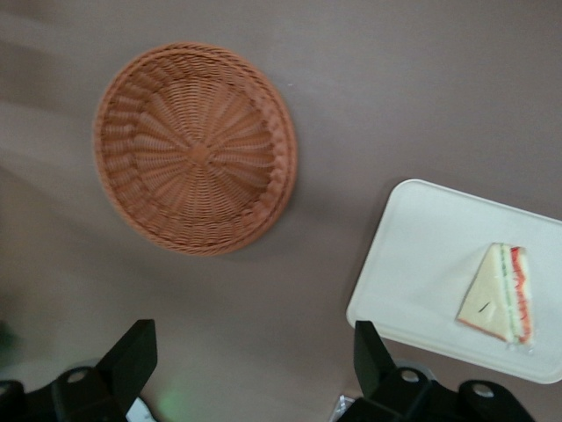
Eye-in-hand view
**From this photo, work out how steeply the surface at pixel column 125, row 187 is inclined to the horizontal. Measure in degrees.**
57

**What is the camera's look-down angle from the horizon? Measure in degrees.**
75

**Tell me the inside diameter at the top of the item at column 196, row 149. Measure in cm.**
27

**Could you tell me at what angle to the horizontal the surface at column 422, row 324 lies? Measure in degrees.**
0

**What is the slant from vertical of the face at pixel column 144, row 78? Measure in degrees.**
31

